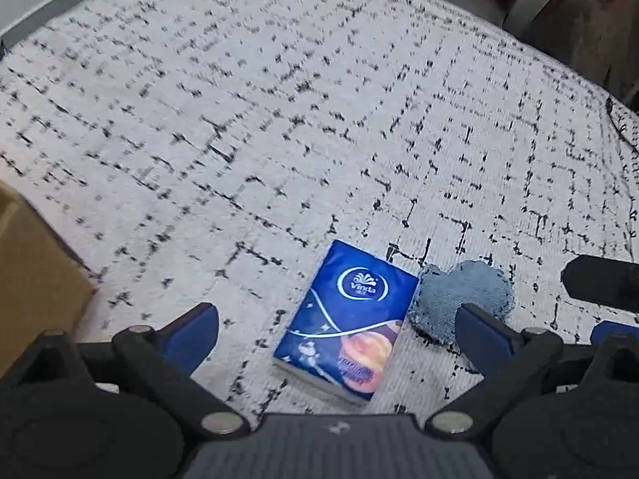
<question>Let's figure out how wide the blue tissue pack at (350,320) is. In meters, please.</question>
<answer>0.049 m</answer>
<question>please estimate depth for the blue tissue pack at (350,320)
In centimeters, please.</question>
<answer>18.2 cm</answer>
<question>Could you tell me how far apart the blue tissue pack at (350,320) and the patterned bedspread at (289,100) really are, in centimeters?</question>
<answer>17.8 cm</answer>
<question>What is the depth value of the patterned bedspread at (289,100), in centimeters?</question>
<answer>28.8 cm</answer>
